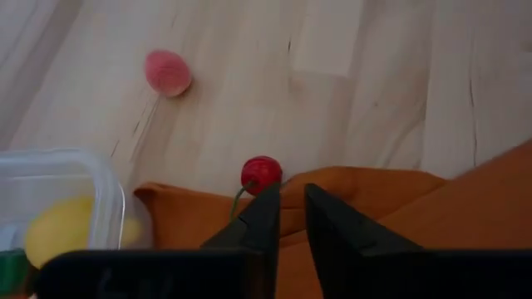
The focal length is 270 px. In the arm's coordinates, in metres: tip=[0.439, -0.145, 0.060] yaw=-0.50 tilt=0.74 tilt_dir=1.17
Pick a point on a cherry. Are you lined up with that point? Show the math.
Cherry: pixel (261, 173)
Going straight down, the gripper lands at: (293, 214)
Error right in the image ~ -0.017 m
Error up in the image ~ 0.023 m
Image right, in the arm's axes = (cos(yaw), sin(yaw)) = (cos(-0.50), sin(-0.50)) = (0.878, -0.479)
Image up, in the arm's axes = (-sin(yaw), cos(yaw)) = (0.479, 0.878)
Move = error right * image right + error up * image up = -0.017 * (0.878, -0.479) + 0.023 * (0.479, 0.878) = (-0.004, 0.028) m
Target = tip + move = (0.439, -0.145) + (-0.004, 0.028) = (0.435, -0.117) m
Length of the move = sqrt((-0.004)**2 + 0.028**2) = 0.028 m
Lined up (within 0.02 m)? 0.028 >= 0.02, so no
